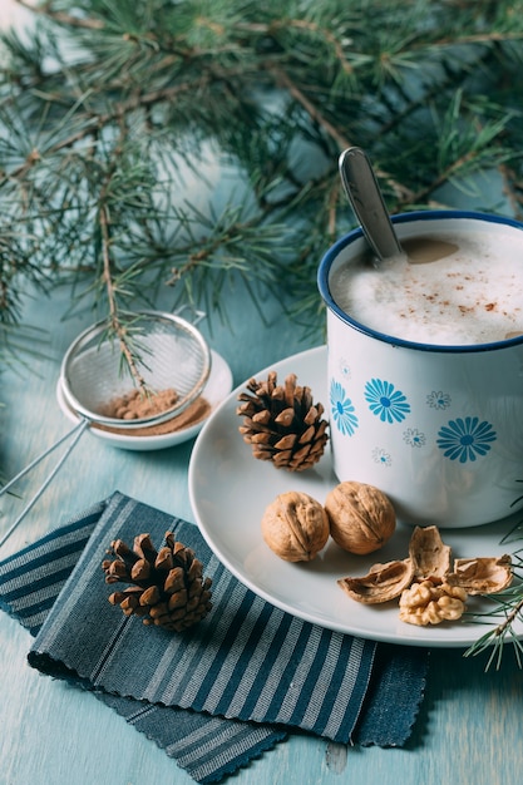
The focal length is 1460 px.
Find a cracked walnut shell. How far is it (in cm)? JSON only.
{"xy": [380, 582], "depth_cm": 63.4}
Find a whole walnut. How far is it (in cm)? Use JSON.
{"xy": [360, 517], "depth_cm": 64.2}
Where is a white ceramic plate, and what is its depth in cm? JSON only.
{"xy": [176, 437], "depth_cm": 75.4}
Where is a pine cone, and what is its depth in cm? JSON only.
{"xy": [158, 582], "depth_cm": 64.0}
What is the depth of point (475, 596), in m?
0.625
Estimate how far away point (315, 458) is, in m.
0.699
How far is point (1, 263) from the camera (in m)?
0.812
